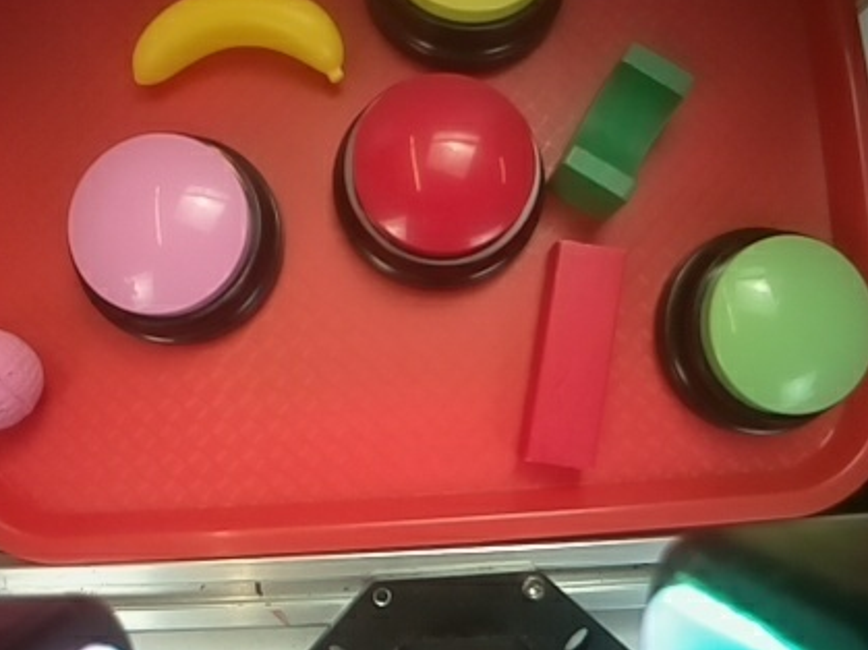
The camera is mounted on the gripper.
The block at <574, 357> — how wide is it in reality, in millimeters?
31 mm
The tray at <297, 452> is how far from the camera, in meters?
0.290 m
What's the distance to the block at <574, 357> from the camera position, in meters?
0.280 m
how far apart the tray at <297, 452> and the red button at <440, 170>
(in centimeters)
12.8 cm
